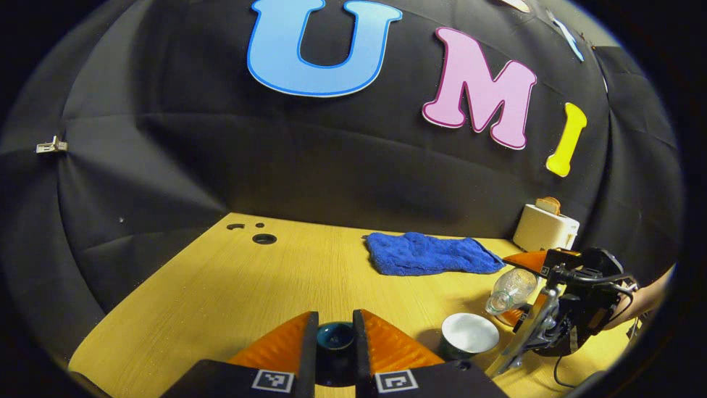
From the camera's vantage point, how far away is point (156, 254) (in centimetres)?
43.2

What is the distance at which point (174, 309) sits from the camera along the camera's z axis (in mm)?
197

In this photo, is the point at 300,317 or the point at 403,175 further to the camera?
the point at 403,175

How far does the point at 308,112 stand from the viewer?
0.45m

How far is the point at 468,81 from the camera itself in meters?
0.44

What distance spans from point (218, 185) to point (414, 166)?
1.633 feet

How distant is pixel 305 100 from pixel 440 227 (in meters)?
0.53

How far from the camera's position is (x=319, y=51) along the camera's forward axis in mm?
378

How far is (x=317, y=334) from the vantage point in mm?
105

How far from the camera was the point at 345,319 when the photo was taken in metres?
0.28

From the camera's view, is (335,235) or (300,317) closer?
(300,317)

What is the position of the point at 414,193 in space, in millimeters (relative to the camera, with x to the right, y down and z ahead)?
(159, -17, 579)

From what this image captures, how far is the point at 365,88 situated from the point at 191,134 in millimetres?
416

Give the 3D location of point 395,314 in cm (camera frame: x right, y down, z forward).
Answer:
(6.8, 19.6, 30.0)

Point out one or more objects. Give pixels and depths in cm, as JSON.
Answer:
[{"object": "open teacup", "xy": [468, 334], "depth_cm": 21.1}, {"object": "lifted teacup lid", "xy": [335, 339], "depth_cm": 10.8}, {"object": "blue towel", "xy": [429, 254], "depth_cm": 49.3}]

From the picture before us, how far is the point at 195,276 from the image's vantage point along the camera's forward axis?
0.28 m

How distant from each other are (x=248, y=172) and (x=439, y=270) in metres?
0.51

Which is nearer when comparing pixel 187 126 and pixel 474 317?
pixel 474 317
